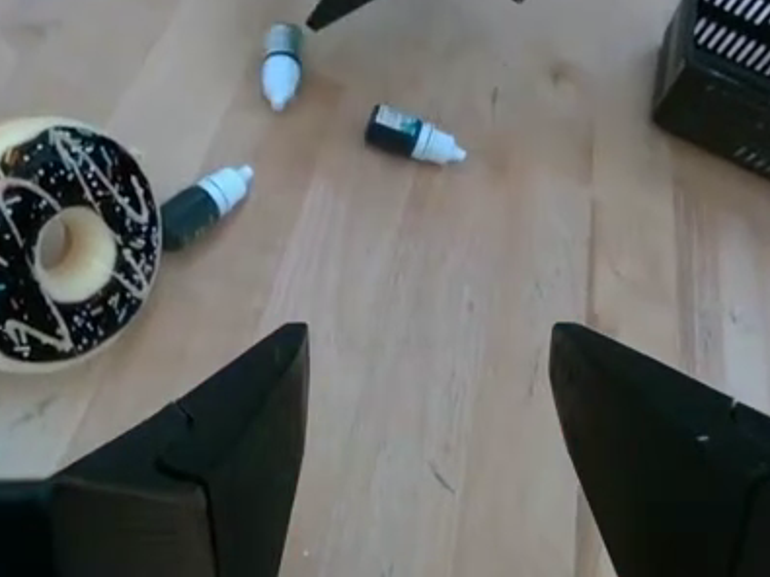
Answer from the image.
**Tell me whether the chocolate sprinkled donut near <36, 242> is left or right of the end effector.**
left

**Does reaching the small dropper bottle near <193, 207> mean moving the hand left or right?**
left

**Along the approach axis only, how far from the fingertips to the chocolate sprinkled donut near <36, 242>? Use metres.**
0.079 m

**Forward gap along the gripper's axis between gripper tips and the small dropper bottle near <193, 207>? Use metres.**
0.143 m

